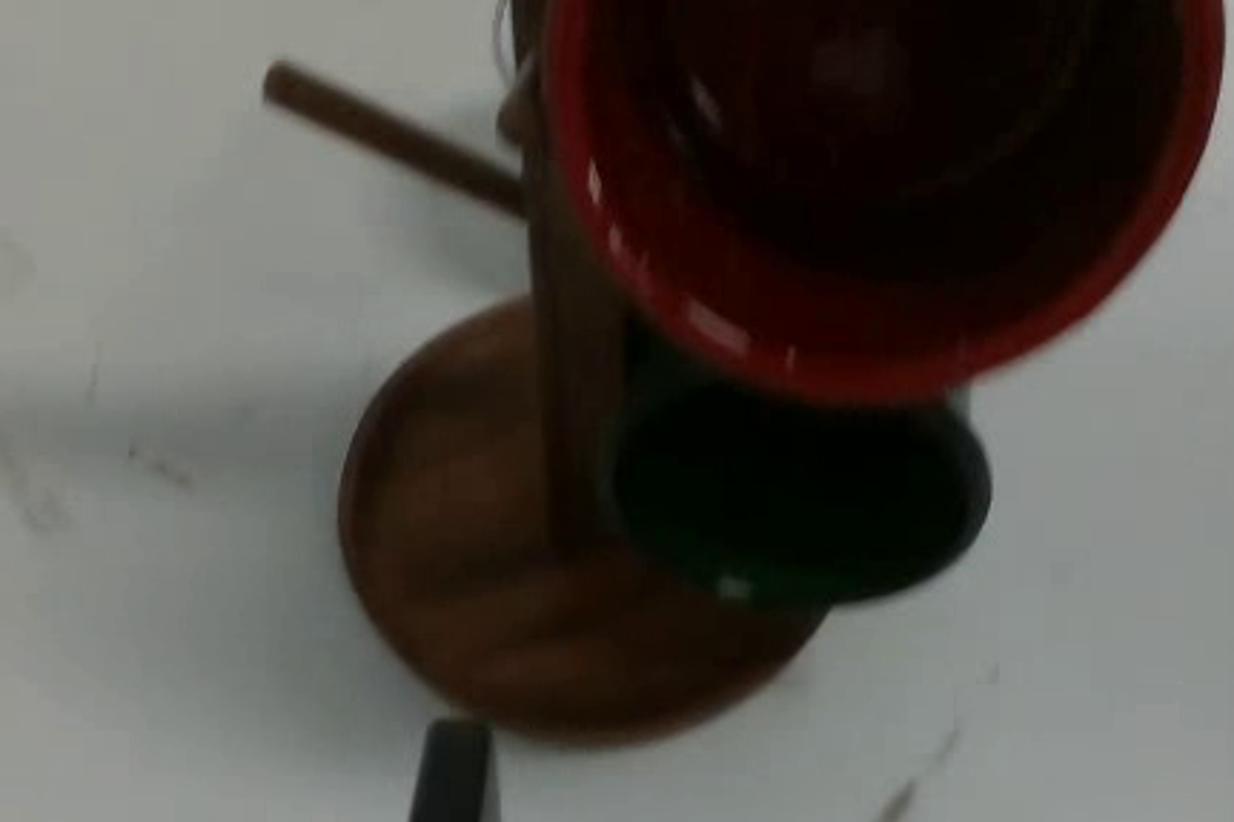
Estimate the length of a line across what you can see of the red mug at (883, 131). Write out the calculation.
True size: about 9.7 cm
Edges: (554, 131), (1209, 131)
Apparent size = 1209 - 554 = 655 px
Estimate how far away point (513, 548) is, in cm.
47.7
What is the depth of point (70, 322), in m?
0.530
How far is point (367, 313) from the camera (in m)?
0.532
